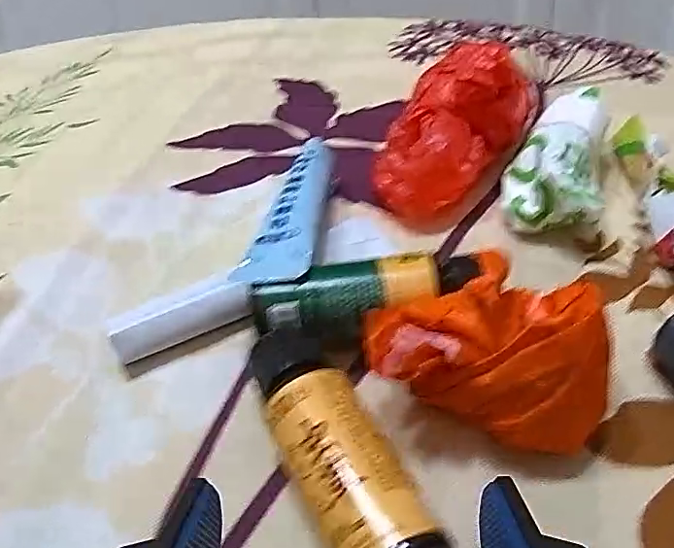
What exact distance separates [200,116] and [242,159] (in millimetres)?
59

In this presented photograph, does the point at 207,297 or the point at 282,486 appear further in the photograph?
the point at 207,297

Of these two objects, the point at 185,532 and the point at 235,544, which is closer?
the point at 185,532

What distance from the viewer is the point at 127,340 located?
17.2 centimetres

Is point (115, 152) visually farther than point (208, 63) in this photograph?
No

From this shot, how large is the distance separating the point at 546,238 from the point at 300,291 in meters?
0.094

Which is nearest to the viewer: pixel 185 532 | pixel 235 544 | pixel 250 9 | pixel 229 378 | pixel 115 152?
pixel 185 532

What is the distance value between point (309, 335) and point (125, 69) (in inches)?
11.95

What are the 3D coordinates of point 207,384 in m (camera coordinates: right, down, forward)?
(-0.038, 0.031, 0.168)

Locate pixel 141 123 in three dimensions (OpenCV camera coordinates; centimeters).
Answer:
(-10.4, -8.2, 30.3)

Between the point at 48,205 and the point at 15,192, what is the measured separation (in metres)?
0.032

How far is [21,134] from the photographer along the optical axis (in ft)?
1.063

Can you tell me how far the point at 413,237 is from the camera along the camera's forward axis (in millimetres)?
207

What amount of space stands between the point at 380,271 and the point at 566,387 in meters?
0.061

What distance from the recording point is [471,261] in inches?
6.58

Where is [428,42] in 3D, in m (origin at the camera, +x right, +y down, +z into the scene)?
(0.055, -0.144, 0.347)

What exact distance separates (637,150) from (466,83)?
0.244ft

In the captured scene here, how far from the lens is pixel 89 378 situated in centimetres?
17.4

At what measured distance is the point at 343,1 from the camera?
41.25 inches

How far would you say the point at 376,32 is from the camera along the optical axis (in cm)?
37.0

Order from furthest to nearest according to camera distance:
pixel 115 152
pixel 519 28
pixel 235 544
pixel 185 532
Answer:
1. pixel 519 28
2. pixel 115 152
3. pixel 235 544
4. pixel 185 532

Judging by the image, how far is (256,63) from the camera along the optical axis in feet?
1.138

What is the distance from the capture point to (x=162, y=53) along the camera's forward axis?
0.388m
